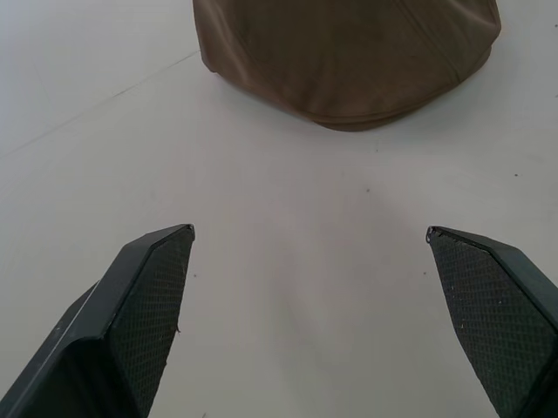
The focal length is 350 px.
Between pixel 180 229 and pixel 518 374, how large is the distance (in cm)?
8.2

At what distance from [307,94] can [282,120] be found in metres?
0.032

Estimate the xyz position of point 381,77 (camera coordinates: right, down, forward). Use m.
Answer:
(0.072, -0.093, 0.237)

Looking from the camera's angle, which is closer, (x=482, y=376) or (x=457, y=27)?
(x=482, y=376)

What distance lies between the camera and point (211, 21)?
27.8 centimetres

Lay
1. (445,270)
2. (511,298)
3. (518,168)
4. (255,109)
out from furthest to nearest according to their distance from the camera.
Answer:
(255,109)
(518,168)
(445,270)
(511,298)

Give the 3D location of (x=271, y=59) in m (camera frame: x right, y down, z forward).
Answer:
(-0.005, -0.112, 0.254)

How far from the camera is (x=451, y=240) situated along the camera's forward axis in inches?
3.56

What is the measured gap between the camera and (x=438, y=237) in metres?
0.096

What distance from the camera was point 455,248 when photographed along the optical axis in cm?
8.9

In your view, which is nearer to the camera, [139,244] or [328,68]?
[139,244]

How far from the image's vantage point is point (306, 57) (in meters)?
0.246

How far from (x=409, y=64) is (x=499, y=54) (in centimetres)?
7.1

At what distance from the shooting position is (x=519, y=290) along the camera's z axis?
0.065 metres

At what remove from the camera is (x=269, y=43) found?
0.250 metres

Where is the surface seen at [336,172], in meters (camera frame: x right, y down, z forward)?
(0.041, -0.026, 0.239)

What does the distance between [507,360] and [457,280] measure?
2.3 cm

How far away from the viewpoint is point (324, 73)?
0.246 metres

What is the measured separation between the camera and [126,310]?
0.201 feet

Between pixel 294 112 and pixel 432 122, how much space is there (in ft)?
0.325

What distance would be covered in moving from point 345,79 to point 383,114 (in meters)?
0.036

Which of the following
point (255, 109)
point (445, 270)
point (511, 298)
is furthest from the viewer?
point (255, 109)

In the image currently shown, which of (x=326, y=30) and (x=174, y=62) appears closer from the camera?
(x=326, y=30)
